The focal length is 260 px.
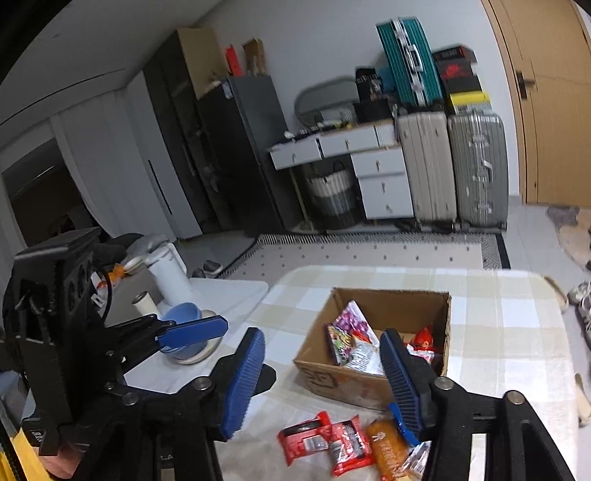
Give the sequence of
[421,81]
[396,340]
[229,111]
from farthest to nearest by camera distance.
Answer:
[229,111]
[421,81]
[396,340]

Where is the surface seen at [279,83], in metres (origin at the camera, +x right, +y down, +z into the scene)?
(-0.203, -1.585, 2.241)

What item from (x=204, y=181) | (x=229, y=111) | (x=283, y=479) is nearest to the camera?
(x=283, y=479)

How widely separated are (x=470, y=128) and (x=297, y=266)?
1.543 metres

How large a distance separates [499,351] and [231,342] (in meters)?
0.592

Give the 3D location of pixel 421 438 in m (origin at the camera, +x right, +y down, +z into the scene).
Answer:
(0.035, 0.056, 0.050)

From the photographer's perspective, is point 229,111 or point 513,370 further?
point 229,111

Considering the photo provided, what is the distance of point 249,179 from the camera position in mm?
2346

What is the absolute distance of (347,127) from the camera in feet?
5.639

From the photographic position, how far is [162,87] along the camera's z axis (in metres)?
2.343

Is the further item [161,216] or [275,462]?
[161,216]

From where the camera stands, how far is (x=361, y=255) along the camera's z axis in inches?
68.56

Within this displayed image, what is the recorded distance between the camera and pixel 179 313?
72.5 centimetres

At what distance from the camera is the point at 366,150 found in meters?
1.698

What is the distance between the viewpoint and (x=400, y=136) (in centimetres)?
150.2

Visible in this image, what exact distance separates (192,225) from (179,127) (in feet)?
4.288

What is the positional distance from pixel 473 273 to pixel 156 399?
64.9cm

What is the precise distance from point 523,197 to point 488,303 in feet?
6.542

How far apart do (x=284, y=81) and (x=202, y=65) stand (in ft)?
3.015

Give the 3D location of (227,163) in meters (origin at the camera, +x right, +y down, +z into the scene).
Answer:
(-0.674, -0.765, 2.395)

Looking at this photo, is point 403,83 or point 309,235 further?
point 309,235

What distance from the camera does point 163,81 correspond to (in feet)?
7.511

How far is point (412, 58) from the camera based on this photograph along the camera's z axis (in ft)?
3.994
